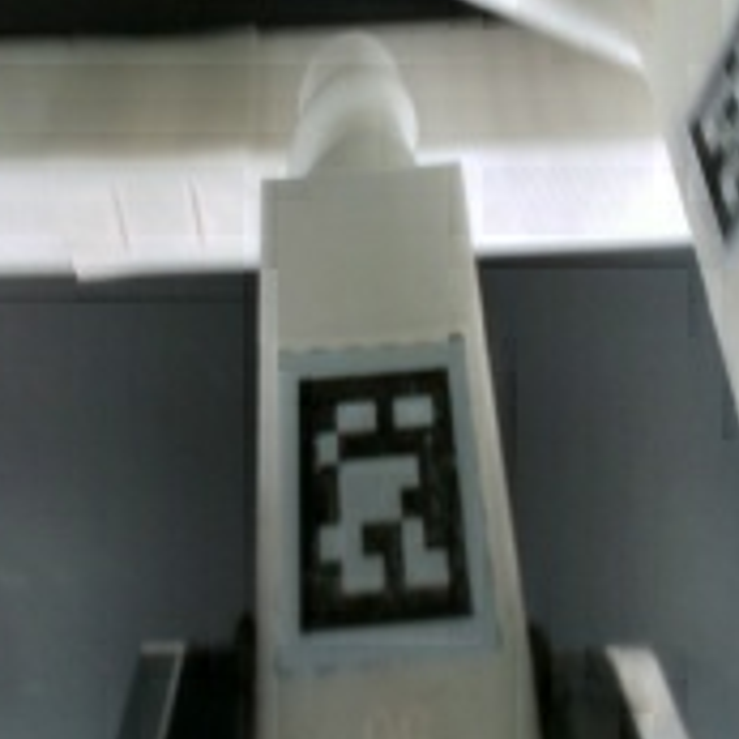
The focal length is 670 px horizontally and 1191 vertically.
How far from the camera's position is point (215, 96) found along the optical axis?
177mm

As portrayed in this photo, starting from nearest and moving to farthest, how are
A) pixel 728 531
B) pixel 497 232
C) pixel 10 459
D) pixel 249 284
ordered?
pixel 497 232 → pixel 249 284 → pixel 10 459 → pixel 728 531

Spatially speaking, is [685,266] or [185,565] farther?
[185,565]

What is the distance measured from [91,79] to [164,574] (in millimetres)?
158

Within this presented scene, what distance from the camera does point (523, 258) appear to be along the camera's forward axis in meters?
0.225

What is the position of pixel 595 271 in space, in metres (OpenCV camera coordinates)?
(0.076, -0.019, 0.228)

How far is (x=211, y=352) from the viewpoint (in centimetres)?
24.2

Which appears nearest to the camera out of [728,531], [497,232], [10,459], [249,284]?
[497,232]

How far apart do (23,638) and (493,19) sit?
27.7 cm

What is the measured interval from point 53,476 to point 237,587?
0.274 feet

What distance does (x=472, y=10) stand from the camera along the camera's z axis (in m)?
0.185

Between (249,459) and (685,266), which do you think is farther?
(249,459)

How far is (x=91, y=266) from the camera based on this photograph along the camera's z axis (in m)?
0.180

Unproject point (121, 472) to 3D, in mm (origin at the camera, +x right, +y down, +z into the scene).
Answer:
(-100, 23, 272)

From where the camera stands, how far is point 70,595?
311mm

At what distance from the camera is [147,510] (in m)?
0.283

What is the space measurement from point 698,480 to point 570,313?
0.085 metres

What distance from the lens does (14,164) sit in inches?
6.60

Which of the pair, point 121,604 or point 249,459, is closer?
point 249,459

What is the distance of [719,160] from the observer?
135 millimetres

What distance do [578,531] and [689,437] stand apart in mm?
50

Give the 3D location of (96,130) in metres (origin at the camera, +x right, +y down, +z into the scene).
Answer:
(-0.071, -0.035, 0.172)

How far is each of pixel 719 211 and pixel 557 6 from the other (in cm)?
4.4
